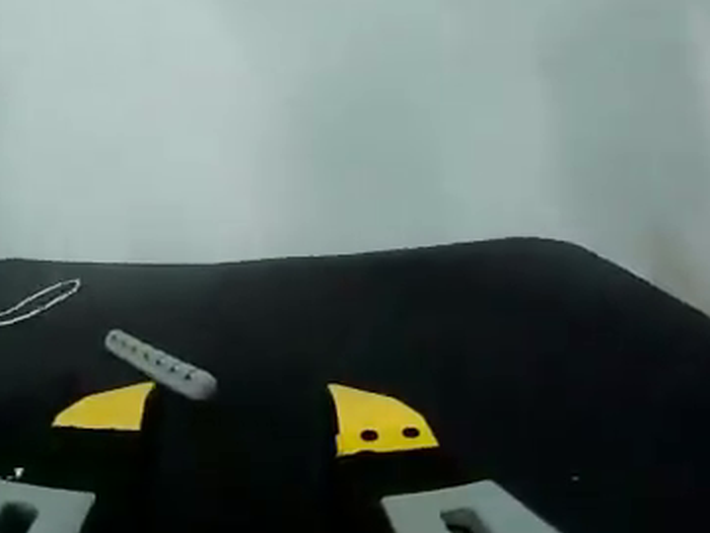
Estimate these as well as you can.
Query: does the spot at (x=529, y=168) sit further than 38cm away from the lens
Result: yes
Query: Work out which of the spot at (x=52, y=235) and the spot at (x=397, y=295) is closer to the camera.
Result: the spot at (x=397, y=295)
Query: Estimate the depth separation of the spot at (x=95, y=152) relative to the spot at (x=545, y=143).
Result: 9.4cm
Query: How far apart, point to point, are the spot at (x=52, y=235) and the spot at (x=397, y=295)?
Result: 71.2cm
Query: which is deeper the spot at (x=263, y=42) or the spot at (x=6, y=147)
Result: the spot at (x=6, y=147)
